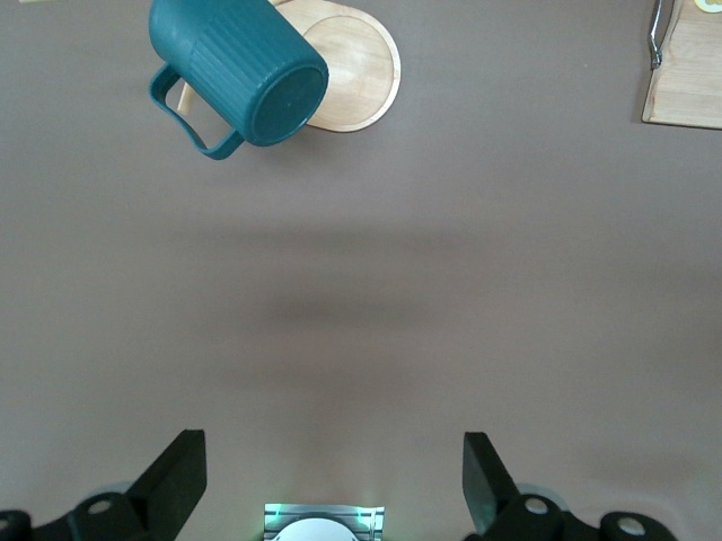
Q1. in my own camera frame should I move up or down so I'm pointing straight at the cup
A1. up

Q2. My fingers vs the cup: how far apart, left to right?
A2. left by 2.8 inches

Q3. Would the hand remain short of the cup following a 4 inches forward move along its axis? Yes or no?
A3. yes

